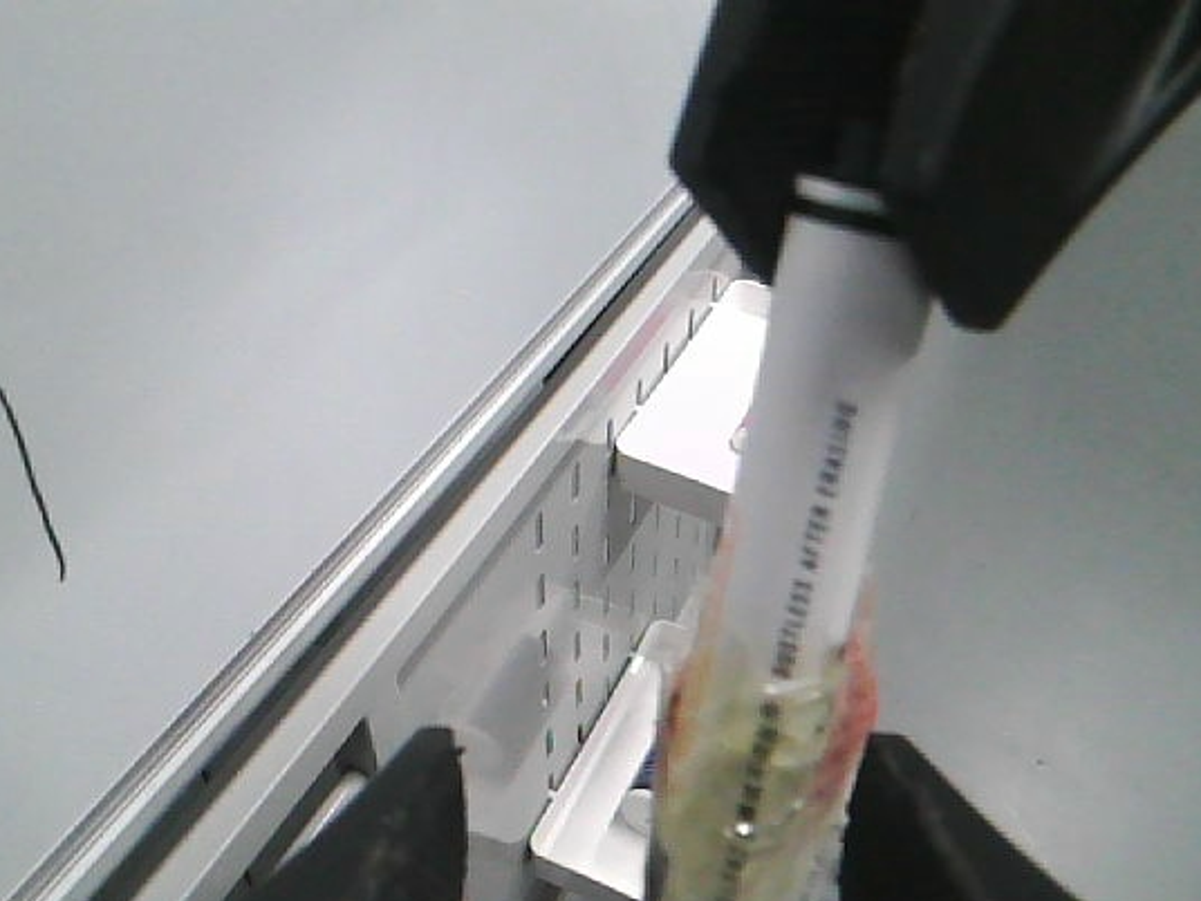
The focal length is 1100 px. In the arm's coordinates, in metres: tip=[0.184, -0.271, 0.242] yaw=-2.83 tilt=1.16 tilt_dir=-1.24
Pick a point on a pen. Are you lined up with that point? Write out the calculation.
Pen: at (823, 494)
Where the gripper would land, going straight down: (661, 821)
Error right in the picture ≈ 0.016 m
Error up in the picture ≈ 0.016 m
Picture right, in the arm's axes = (cos(yaw), sin(yaw)) = (cos(-2.83), sin(-2.83)) = (-0.952, -0.307)
Picture up, in the arm's axes = (-sin(yaw), cos(yaw)) = (0.307, -0.952)
Move = error right × picture right + error up × picture up = 0.016 × (-0.952, -0.307) + 0.016 × (0.307, -0.952) = (-0.010, -0.020) m
Target = tip + move = (0.184, -0.271) + (-0.010, -0.020) = (0.174, -0.291) m
Length of the move = √((-0.010)² + (-0.020)²) = 0.022 m
Lined up (within 0.02 m)? 0.022 ≥ 0.02, so no
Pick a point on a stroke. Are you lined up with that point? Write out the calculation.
Stroke: at (32, 480)
Where the gripper would land, going straight down: (661, 821)
Error right in the picture ≈ -0.129 m
Error up in the picture ≈ 0.105 m
Picture right, in the arm's axes = (cos(yaw), sin(yaw)) = (cos(-2.83), sin(-2.83)) = (-0.952, -0.307)
Picture up, in the arm's axes = (-sin(yaw), cos(yaw)) = (0.307, -0.952)
Move = error right × picture right + error up × picture up = -0.129 × (-0.952, -0.307) + 0.105 × (0.307, -0.952) = (0.155, -0.060) m
Target = tip + move = (0.184, -0.271) + (0.155, -0.060) = (0.339, -0.331) m
Length of the move = √(0.155² + (-0.060)²) = 0.166 m
Lined up (within 0.02 m)? 0.166 ≥ 0.02, so no
